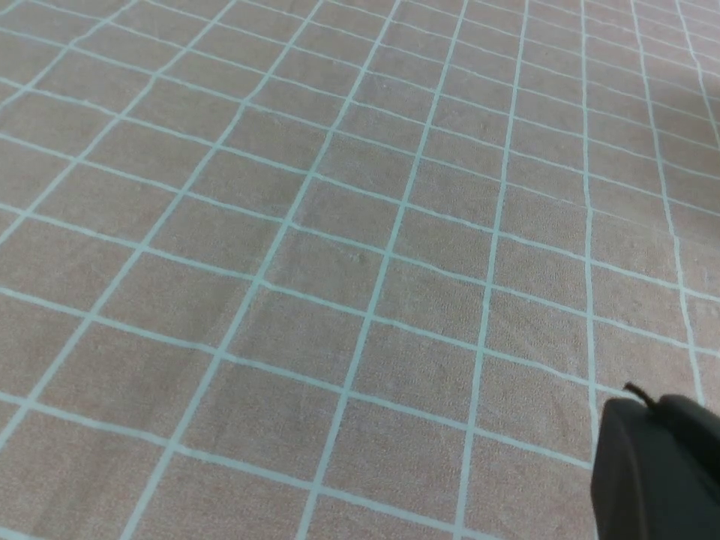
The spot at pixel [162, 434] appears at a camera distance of 9 in.
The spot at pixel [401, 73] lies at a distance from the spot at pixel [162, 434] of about 11 in.
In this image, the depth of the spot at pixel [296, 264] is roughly 11 in.
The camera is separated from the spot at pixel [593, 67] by 20 in.
